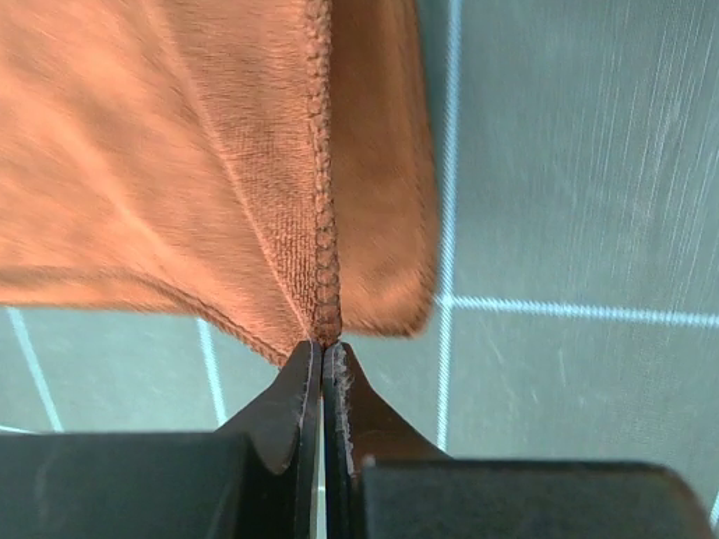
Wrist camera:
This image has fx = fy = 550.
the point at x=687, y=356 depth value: 7 inches
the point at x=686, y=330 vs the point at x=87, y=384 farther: the point at x=87, y=384
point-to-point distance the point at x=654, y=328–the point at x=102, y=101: 8 inches
